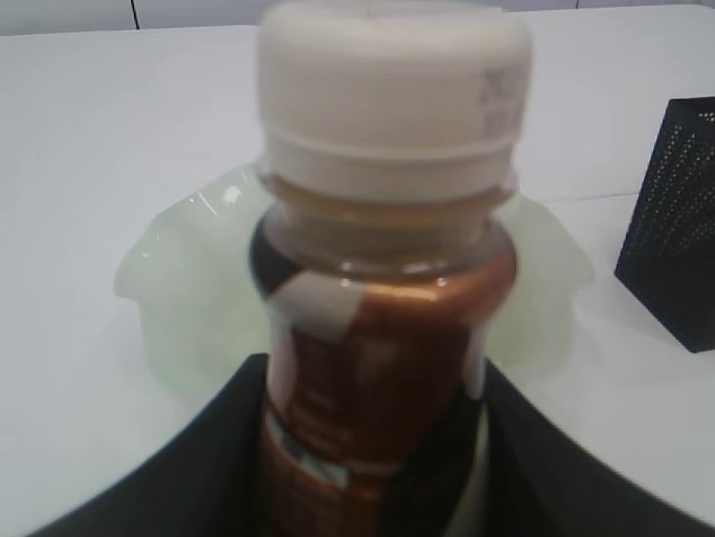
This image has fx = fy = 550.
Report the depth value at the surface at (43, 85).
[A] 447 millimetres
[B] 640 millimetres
[B]
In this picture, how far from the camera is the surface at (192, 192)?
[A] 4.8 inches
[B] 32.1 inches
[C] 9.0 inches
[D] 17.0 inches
[D]
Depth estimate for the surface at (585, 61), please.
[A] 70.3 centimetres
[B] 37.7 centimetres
[A]
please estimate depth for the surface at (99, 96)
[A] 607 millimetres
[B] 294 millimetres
[A]
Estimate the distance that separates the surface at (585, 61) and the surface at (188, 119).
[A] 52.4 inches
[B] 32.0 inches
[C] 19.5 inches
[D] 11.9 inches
[C]
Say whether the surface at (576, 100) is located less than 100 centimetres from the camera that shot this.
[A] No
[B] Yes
[B]
